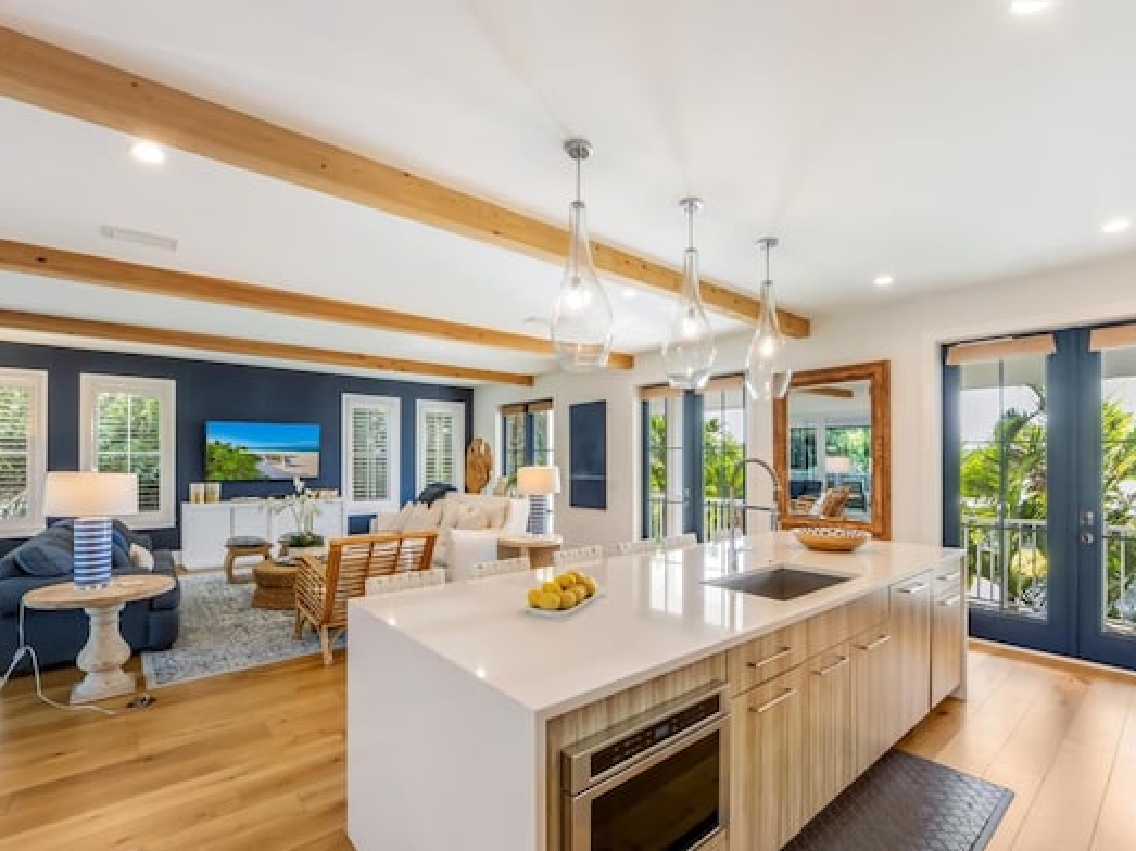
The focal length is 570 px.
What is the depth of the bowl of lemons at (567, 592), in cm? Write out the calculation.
Endpoints: (527, 609), (594, 579)
True size ≈ 24.3 cm
Size in pixels = √((594 − 527)² + (609 − 579)²) = 73 px
Depth = focal length × true size ÷ size in pixels = 570 × 24.3 ÷ 73 = 189.7 cm
